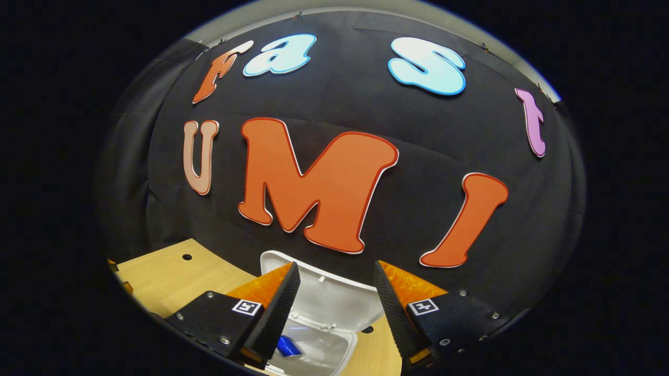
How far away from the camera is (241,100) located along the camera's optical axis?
316 mm

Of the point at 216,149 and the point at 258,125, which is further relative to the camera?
the point at 216,149

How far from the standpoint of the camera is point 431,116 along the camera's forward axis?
0.246 metres

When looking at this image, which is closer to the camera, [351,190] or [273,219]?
[351,190]

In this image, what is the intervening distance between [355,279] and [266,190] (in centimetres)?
35.4

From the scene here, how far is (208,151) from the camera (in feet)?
1.245

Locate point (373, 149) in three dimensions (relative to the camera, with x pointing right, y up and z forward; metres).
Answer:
(0.069, 0.090, 0.287)

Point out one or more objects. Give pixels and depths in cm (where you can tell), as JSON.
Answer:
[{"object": "bin", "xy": [326, 344]}, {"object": "blue pop can", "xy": [289, 346]}, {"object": "raised lid", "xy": [326, 300], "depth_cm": 17.4}]

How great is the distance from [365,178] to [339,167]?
0.177ft

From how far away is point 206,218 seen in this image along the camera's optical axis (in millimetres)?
501

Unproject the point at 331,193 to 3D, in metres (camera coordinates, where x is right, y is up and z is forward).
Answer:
(-0.009, 0.000, 0.330)

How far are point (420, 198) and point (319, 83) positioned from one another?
0.333 metres

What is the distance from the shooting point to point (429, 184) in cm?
28.5

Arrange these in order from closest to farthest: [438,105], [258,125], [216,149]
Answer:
[438,105]
[258,125]
[216,149]

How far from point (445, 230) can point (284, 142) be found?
40.4cm

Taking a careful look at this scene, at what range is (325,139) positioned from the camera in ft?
0.990

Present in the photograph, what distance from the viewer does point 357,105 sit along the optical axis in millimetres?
271

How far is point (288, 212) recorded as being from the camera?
36.8 cm
